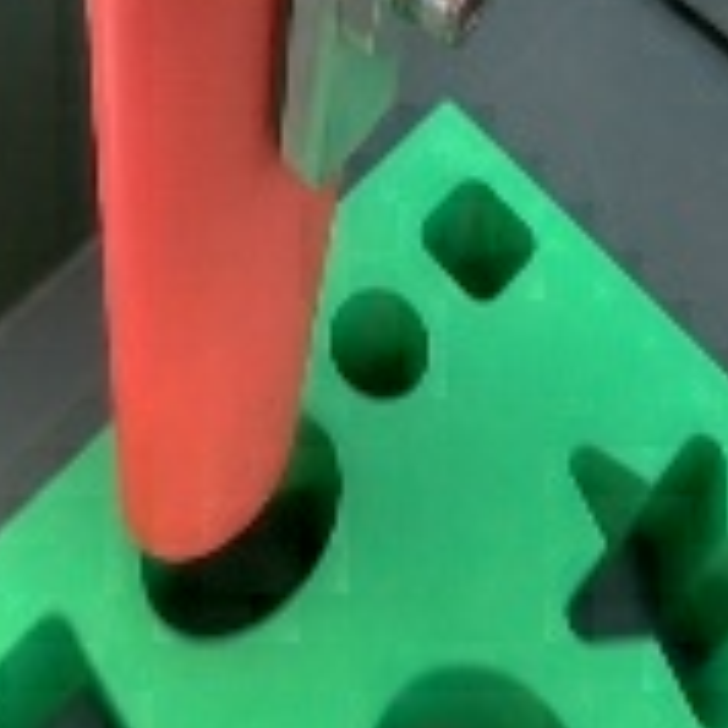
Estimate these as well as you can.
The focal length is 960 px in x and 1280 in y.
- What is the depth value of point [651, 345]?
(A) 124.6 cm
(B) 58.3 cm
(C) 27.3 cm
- (C)
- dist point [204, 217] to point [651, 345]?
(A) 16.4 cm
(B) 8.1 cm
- (A)
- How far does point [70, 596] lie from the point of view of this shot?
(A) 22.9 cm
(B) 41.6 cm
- (A)
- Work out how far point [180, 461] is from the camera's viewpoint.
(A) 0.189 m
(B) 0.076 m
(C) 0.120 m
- (A)
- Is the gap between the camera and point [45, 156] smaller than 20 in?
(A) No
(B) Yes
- (B)
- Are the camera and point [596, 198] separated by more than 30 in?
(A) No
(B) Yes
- (A)
